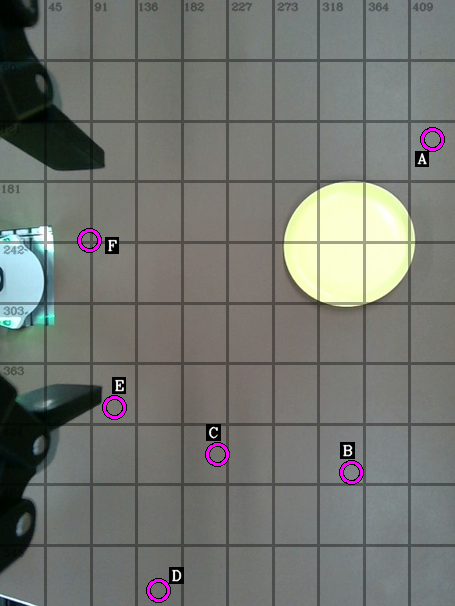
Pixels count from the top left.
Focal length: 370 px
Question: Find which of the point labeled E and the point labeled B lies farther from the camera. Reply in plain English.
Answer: My answer is the point labeled E.

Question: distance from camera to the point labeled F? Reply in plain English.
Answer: 69.3cm or so.

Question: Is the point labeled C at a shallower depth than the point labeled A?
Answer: No.

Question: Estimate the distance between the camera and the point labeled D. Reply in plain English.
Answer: Approximately 66.0cm.

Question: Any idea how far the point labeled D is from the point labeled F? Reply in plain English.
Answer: About 65.7cm.

